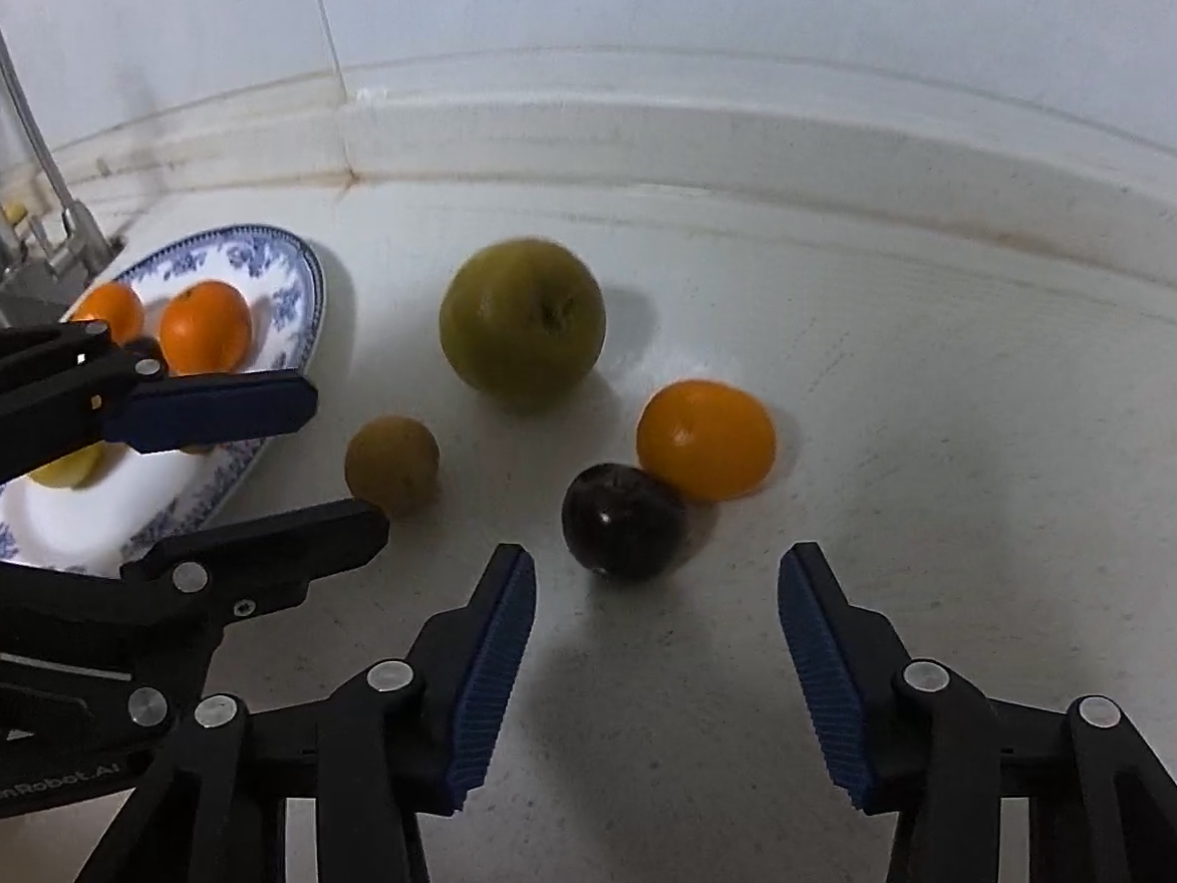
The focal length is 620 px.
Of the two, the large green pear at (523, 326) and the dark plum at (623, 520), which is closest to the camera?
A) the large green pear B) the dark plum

B)

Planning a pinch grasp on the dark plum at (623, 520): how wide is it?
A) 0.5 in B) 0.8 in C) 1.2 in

C)

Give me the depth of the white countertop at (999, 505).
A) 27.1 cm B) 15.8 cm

B)

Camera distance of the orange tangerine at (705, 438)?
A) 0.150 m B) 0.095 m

A)

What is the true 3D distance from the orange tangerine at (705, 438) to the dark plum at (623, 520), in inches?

1.1 in

